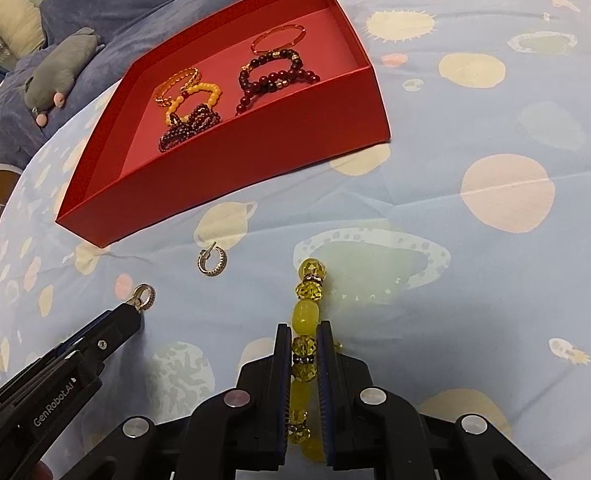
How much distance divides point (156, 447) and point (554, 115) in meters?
0.232

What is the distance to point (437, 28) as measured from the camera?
8.21 inches

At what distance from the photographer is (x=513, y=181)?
13.1 centimetres

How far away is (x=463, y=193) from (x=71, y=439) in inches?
11.75

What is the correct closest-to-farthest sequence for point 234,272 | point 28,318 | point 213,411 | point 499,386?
point 213,411
point 499,386
point 234,272
point 28,318

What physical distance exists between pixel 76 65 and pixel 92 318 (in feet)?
4.030

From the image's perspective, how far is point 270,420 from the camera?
0.073m

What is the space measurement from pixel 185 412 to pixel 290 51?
27.9cm

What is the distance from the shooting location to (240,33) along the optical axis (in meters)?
0.313

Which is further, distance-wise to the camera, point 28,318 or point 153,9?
point 153,9

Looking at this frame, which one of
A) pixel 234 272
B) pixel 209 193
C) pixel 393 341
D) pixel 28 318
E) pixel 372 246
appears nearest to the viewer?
pixel 393 341

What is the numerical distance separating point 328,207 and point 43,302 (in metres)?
0.297

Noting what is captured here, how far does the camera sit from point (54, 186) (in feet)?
1.249

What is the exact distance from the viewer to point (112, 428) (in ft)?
0.513

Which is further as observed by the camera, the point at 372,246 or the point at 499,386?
the point at 372,246

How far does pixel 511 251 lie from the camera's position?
119 mm

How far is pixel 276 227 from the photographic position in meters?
0.174

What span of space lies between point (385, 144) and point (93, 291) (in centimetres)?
23.3

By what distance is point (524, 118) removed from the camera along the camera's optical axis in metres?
0.144

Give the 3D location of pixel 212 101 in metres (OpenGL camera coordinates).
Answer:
(-0.073, 0.122, -0.264)

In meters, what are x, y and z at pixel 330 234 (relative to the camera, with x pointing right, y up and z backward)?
(0.017, 0.003, -0.159)

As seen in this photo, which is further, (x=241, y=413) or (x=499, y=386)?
(x=499, y=386)

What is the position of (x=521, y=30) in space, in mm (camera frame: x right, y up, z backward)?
(180, 173, -176)
